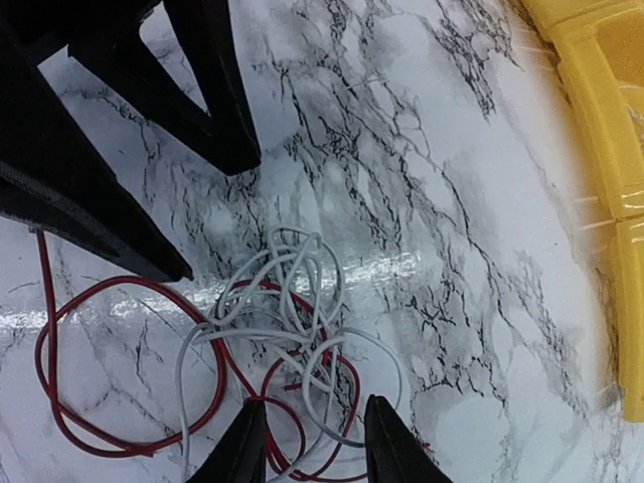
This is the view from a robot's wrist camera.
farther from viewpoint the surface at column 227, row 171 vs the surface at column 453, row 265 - The surface at column 453, row 265.
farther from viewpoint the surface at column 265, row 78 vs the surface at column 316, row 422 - The surface at column 265, row 78.
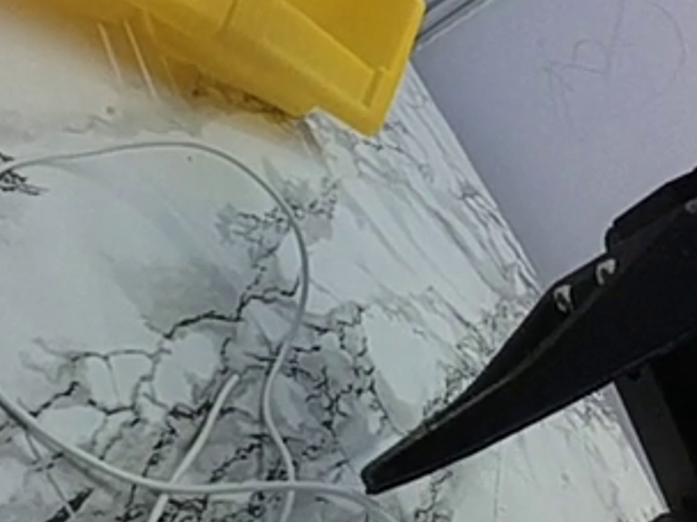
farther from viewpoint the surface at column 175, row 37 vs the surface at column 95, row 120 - The surface at column 175, row 37.
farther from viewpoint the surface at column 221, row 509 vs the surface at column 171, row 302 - The surface at column 171, row 302.
